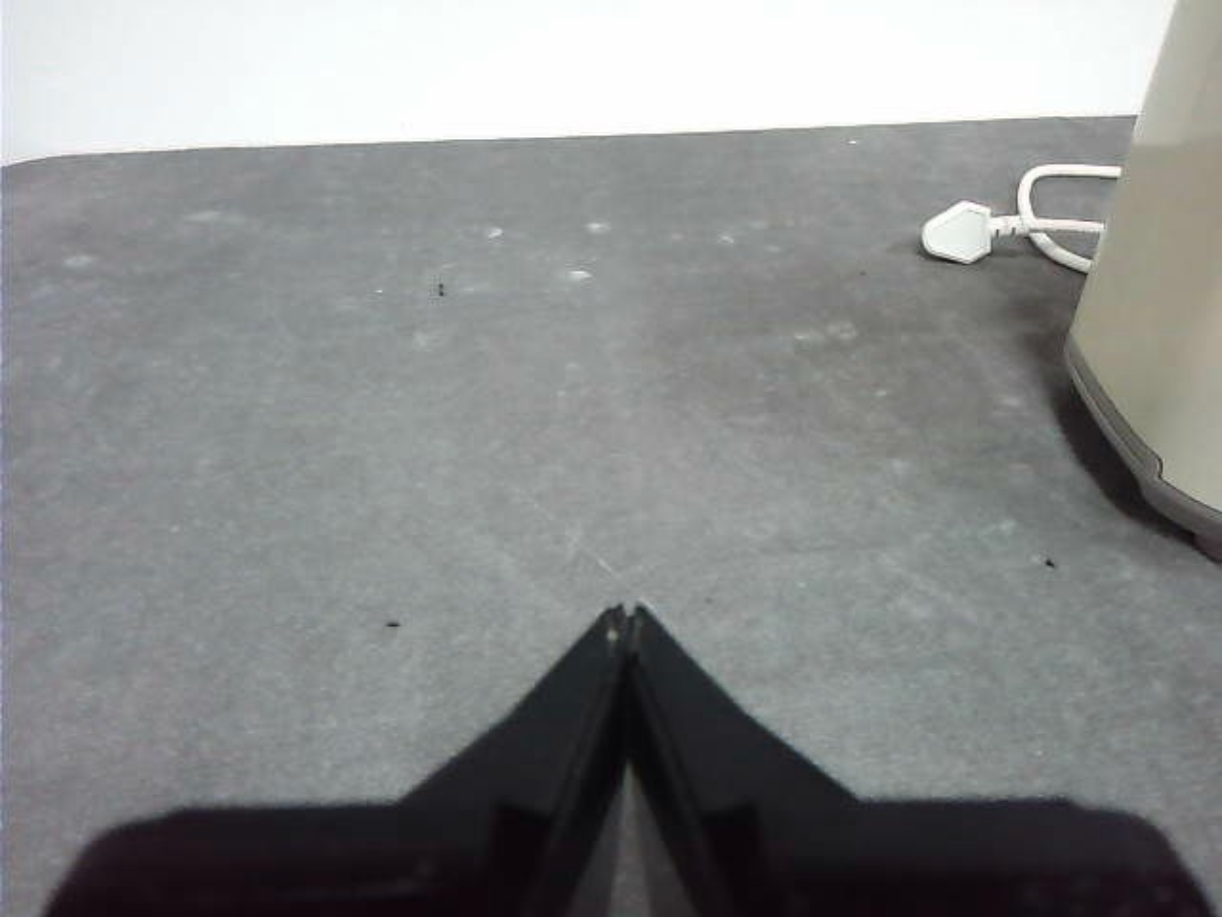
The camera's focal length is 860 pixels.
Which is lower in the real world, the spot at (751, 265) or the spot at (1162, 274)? The spot at (751, 265)
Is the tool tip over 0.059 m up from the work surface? Yes
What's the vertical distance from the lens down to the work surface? 0.200 m
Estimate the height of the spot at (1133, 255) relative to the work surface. 0.075 m
